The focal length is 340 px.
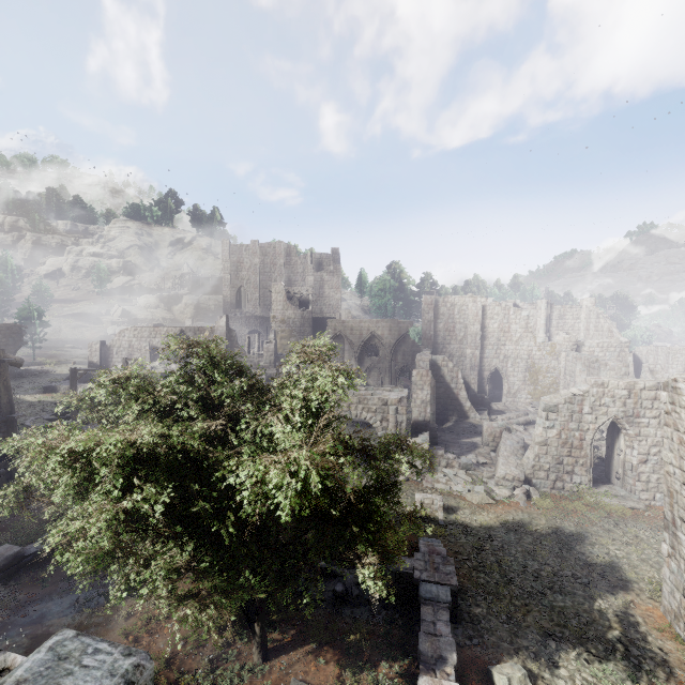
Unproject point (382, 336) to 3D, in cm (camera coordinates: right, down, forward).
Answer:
(475, -70, 4056)

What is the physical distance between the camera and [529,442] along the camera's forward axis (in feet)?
84.0

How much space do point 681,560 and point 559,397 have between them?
31.6ft

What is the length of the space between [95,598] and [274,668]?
6.72 meters

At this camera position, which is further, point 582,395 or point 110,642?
point 582,395

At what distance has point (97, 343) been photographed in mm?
39062

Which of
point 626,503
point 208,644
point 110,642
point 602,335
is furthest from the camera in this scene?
point 602,335

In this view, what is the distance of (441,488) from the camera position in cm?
1917

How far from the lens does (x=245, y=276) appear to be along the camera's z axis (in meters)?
59.6

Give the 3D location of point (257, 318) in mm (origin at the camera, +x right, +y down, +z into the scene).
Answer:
(-13990, -3959, 56312)

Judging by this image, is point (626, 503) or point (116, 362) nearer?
point (626, 503)

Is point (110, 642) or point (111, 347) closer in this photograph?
point (110, 642)

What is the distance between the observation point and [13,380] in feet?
121

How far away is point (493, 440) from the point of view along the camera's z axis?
77.2 ft

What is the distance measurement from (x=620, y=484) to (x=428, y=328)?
2331cm

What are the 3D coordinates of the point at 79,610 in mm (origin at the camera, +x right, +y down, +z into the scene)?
(-8145, 8311, 10617)

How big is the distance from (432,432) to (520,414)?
10532 mm

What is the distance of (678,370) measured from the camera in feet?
116

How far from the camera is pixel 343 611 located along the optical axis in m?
10.5

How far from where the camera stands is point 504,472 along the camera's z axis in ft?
61.9

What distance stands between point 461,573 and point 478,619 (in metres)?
1.98

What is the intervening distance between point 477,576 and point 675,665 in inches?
200

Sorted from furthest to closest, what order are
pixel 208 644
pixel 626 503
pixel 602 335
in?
pixel 602 335
pixel 626 503
pixel 208 644
